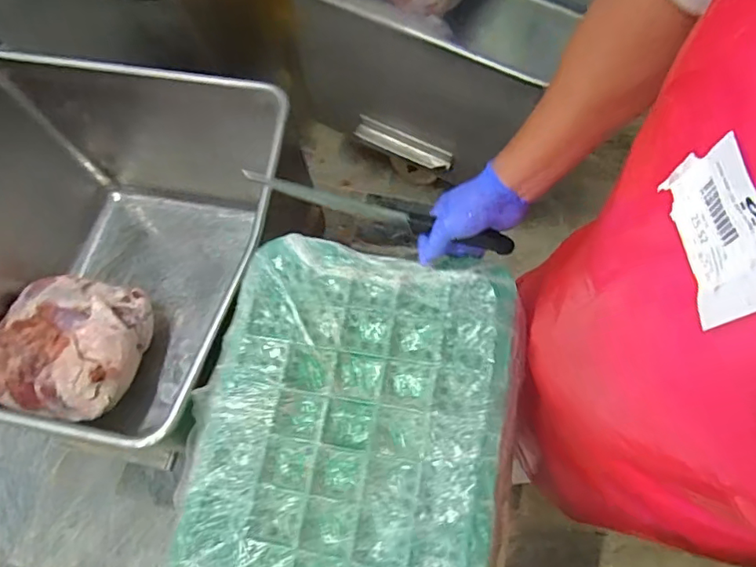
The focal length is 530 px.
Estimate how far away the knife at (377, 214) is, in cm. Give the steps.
Edges: (243, 170), (513, 249)
Actual size across the line of sight ~ 35.1 cm
Size in the image = sqrt((513 - 243)**2 + (249 - 170)**2) = 281 px
Depth = focal length * actual size / size in the image = 530 * 35.1 / 281 = 66.2 cm
